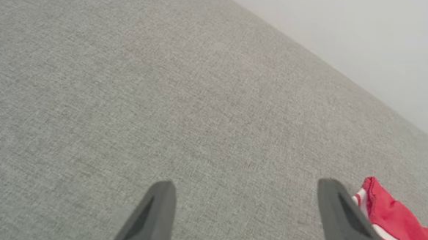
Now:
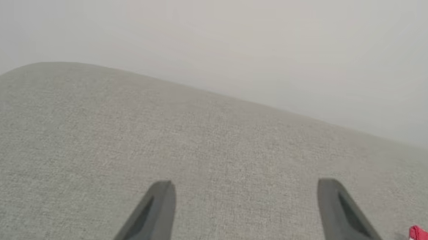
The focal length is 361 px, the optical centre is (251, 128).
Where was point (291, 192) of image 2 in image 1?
[343, 153]
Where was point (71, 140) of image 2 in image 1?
[134, 22]
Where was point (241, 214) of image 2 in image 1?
[292, 156]
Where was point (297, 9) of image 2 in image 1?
out of view
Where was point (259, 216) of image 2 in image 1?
[309, 165]
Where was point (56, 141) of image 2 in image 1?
[118, 17]
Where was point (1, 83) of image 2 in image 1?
out of view
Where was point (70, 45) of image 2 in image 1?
out of view
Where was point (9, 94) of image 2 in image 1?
out of view
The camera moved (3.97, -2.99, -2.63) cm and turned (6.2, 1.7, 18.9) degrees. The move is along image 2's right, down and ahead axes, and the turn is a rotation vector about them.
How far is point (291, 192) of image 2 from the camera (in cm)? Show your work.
Same point in image 1: (343, 153)
Lens distortion: small
Without the rotation = (343, 153) rotated by (-6.2, -1.7, -18.9) degrees = (342, 162)
Parallax in x = 342 − 291 = 51 px
Pixels from centre = 342 − 251 = 91 px
Depth = (focal length × move right − pixels from centre × move ahead) / parallax = (361 × 3.97 − 91 × (-2.63)) / 51 = (1433.17 − (-239.33)) / 51 = 1672.5 / 51 = 32.8 cm
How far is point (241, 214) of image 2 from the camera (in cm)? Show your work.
Same point in image 1: (292, 156)
Lens distortion: small
Without the rotation = (292, 156) rotated by (-6.2, -1.7, -18.9) degrees = (295, 182)
Parallax in x = 295 − 241 = 54 px
Pixels from centre = 295 − 251 = 44 px
Depth = (focal length × move right − pixels from centre × move ahead) / parallax = (361 × 3.97 − 44 × (-2.63)) / 54 = (1433.17 − (-115.72)) / 54 = 1548.89 / 54 = 28.7 cm
